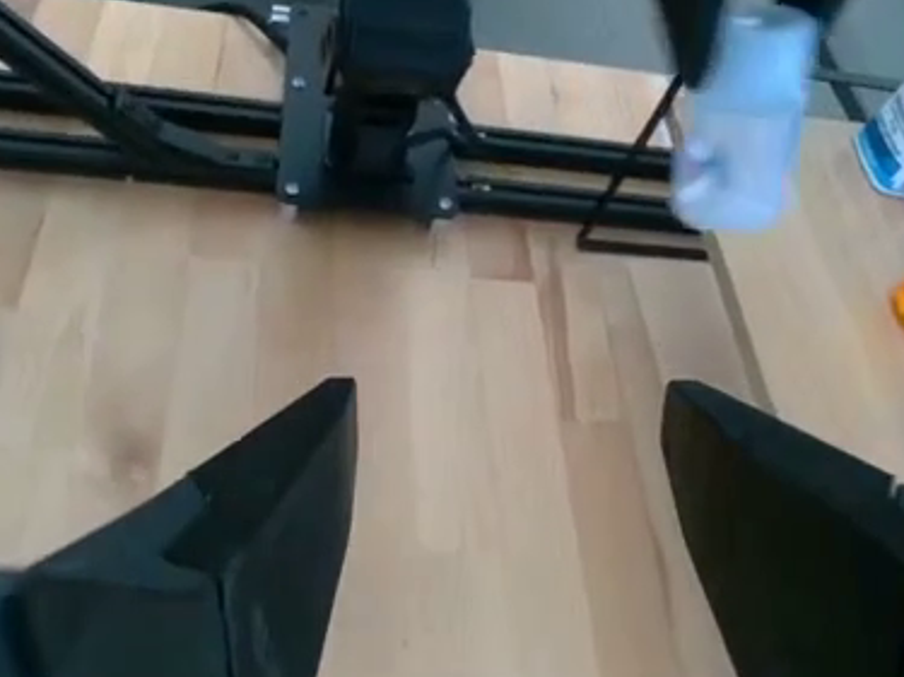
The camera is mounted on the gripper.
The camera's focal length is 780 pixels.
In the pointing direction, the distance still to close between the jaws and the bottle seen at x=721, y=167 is 12.7 cm.
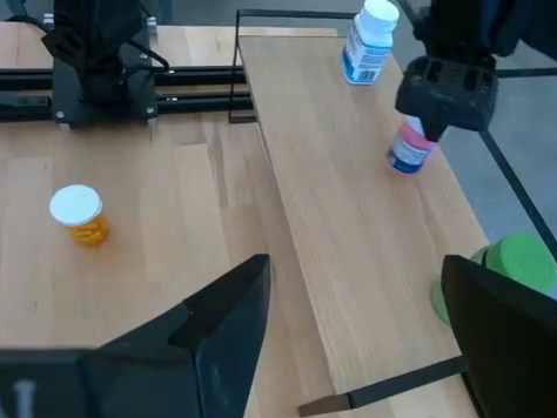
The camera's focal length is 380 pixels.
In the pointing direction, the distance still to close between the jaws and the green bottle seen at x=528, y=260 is 13.1 cm.
